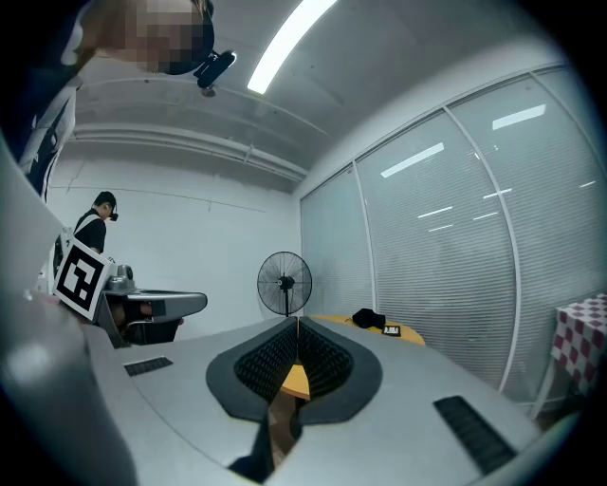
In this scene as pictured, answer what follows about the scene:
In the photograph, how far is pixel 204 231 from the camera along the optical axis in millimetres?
1625

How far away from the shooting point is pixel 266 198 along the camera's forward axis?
223.3 centimetres

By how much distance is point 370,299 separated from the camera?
118.3 cm

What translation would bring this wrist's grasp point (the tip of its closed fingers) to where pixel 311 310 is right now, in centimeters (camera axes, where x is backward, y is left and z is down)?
(-171.8, -11.5, 84.6)

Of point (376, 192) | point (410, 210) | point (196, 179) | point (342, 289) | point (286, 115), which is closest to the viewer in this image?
point (410, 210)

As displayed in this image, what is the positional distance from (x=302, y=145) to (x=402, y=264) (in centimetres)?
241.9

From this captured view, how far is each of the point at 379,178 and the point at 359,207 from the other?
34.1 centimetres

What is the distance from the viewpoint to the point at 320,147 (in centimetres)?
200.3

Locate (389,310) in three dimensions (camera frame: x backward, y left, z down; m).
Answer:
(-1.023, -0.710, 0.554)

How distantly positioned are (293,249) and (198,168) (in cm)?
190.4

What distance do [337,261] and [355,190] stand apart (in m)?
0.804

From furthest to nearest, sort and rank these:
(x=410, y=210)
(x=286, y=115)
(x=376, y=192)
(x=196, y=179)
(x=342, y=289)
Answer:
1. (x=286, y=115)
2. (x=196, y=179)
3. (x=342, y=289)
4. (x=376, y=192)
5. (x=410, y=210)

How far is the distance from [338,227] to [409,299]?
39.97 inches

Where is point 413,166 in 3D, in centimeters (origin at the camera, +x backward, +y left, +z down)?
(-94.1, -91.6, -64.8)

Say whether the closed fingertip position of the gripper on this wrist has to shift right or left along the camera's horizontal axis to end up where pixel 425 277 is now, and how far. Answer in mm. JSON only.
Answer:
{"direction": "right", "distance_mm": 885}

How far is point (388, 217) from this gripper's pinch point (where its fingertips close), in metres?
1.293

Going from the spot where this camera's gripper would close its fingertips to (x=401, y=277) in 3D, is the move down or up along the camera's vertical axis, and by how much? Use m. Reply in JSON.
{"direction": "down", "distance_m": 0.212}

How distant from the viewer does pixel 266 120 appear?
1.863m

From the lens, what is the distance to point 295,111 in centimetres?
180.7

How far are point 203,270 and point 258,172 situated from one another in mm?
1777

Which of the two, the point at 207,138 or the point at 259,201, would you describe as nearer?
the point at 207,138

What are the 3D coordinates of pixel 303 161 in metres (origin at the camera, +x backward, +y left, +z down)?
(-2.331, -0.008, -1.453)

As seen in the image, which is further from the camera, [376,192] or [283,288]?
[283,288]

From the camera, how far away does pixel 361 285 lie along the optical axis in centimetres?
128.0

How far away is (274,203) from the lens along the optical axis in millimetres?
2306

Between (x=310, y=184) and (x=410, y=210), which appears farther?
(x=310, y=184)

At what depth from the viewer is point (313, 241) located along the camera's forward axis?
6.364 ft
